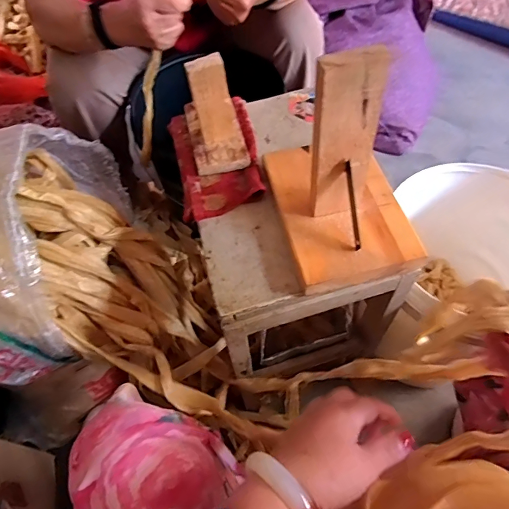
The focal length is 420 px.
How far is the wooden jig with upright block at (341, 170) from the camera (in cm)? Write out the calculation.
Edges: (321, 56), (361, 283)
True span ≈ 23.6 cm
Span in pixels = √((361 - 321)² + (283 - 56)²) = 230 px
Depth = focal length × true span / span in pixels = 420 × 23.6 / 230 = 43.1 cm
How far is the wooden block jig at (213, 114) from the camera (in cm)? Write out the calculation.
Edges: (197, 59), (226, 173)
True span ≈ 15.4 cm
Span in pixels = √((226 - 197)² + (173 - 59)²) = 118 px
Depth = focal length × true span / span in pixels = 420 × 15.4 / 118 = 54.8 cm
